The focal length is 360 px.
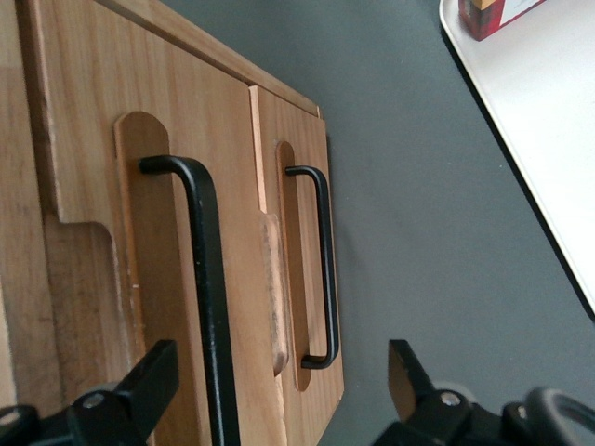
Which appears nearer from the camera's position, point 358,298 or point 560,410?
point 560,410

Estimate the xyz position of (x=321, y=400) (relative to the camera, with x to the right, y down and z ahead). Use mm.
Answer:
(19, 171, 345)

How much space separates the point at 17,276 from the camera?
0.115m

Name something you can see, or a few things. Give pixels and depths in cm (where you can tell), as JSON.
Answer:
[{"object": "tray", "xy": [548, 111], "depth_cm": 32.5}, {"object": "red box", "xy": [497, 12]}]

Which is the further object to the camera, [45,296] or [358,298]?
[358,298]

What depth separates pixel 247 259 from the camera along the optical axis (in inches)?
9.60

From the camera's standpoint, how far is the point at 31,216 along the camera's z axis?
0.120 m

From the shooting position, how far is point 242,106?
0.810ft

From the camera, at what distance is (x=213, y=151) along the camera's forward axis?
214mm

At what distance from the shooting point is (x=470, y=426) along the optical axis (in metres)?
0.088

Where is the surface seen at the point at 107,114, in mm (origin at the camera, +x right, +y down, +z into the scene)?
(-81, -45, 148)

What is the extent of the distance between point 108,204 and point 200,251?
42 millimetres

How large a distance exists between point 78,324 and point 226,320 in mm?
57

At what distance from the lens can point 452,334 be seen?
1.245 ft

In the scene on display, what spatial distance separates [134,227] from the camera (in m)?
0.154

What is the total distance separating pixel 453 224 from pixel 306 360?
0.203 meters

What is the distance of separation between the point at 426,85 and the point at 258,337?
0.969 ft

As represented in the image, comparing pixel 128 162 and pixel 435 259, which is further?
pixel 435 259
